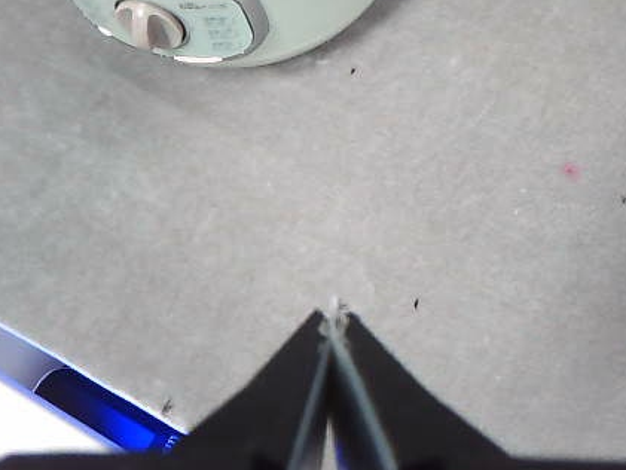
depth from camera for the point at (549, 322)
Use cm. Roughly 40.5 centimeters from the viewpoint.
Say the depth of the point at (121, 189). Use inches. Estimated at 17.6 inches.
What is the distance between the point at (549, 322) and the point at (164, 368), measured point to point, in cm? They're about 23.5 centimeters apart.
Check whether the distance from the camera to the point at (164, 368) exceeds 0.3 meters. Yes.
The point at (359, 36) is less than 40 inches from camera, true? Yes.
